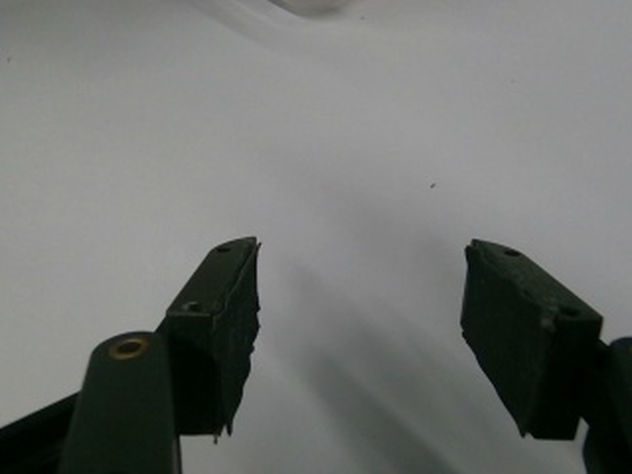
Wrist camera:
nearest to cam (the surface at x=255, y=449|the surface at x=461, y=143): the surface at x=255, y=449
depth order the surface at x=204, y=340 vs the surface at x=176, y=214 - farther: the surface at x=176, y=214
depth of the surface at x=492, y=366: 0.082 meters
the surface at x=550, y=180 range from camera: 0.149 meters
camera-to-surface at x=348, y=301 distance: 0.133 meters
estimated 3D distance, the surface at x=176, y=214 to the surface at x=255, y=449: 0.085 meters
